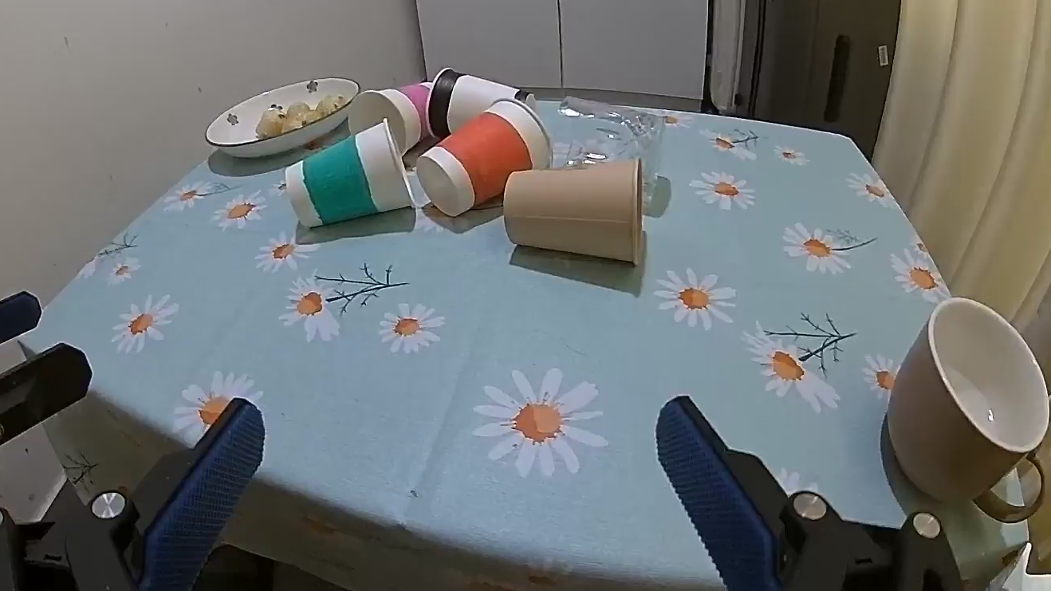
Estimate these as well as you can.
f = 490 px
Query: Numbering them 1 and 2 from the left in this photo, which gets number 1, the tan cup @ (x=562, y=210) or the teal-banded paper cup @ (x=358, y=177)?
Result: the teal-banded paper cup
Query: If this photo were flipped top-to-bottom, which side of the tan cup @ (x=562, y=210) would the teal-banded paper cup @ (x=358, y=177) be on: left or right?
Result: left
